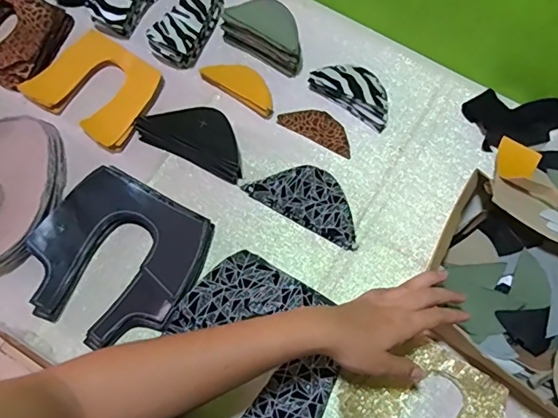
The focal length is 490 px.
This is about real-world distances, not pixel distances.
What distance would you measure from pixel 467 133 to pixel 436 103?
0.200 ft

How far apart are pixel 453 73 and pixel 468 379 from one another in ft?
1.35

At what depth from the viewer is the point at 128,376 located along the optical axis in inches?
14.45

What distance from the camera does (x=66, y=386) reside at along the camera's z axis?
0.35 metres

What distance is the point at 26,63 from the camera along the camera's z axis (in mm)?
693

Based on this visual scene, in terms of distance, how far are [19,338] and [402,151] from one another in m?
0.51

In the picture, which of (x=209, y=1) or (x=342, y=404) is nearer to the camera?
(x=342, y=404)

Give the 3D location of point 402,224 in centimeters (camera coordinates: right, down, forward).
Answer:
(15.8, 2.0, 60.8)

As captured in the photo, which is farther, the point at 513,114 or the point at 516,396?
the point at 513,114

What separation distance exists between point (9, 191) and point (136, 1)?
0.31 meters

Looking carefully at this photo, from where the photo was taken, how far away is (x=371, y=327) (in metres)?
0.42

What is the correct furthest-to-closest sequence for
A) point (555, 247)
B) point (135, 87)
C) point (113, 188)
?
point (135, 87)
point (113, 188)
point (555, 247)

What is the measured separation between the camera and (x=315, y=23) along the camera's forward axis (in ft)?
2.35

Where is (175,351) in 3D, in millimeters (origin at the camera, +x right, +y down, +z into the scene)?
(-78, 110, 385)

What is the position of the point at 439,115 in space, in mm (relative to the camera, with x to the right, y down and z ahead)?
(221, -128, 653)

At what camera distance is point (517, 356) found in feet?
1.66

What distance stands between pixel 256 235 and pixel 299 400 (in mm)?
201

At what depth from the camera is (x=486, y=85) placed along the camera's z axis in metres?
0.65

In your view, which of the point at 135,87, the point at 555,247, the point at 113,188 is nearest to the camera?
the point at 555,247

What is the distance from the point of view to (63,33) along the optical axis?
28.77 inches

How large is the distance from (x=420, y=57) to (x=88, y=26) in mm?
481

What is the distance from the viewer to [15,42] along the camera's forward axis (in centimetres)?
69.8
